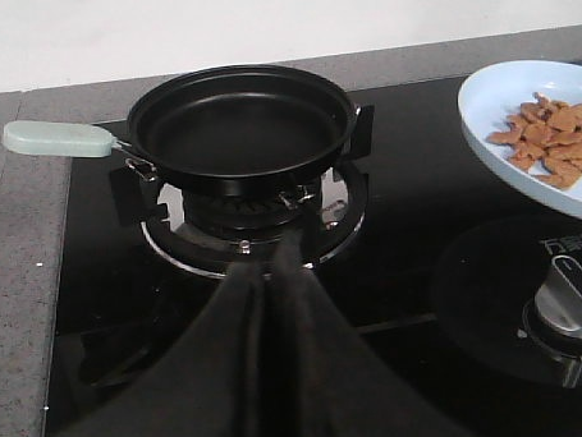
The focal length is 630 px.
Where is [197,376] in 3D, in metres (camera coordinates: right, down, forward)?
(-0.012, 0.019, 0.079)

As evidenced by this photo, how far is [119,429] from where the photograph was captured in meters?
0.07

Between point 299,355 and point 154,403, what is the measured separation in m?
0.02

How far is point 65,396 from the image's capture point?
370 millimetres

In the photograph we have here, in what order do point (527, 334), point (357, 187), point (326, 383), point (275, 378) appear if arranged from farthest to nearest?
1. point (357, 187)
2. point (527, 334)
3. point (275, 378)
4. point (326, 383)

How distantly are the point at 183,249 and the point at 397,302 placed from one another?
15.1 centimetres

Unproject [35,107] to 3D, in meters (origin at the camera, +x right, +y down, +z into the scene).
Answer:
(-0.267, -0.115, 0.644)

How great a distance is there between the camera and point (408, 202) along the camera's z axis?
503 millimetres

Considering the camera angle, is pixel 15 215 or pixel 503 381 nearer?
pixel 503 381

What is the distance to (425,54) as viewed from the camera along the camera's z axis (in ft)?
2.42

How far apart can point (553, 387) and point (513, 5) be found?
1.769 ft

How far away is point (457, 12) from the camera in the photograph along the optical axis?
0.74 m

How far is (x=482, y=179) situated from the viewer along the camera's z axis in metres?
0.52

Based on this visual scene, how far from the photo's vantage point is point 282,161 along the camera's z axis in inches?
17.10

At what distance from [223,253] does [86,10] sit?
0.35 meters

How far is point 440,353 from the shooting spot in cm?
39.0

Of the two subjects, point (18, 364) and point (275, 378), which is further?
point (18, 364)

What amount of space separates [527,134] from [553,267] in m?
0.14

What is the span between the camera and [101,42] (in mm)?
662

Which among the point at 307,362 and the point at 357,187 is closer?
the point at 307,362

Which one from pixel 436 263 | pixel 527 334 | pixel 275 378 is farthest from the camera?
pixel 436 263

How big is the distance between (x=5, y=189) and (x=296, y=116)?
0.26 meters

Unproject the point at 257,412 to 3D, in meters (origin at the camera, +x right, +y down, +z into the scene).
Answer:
(-0.004, 0.025, 0.085)
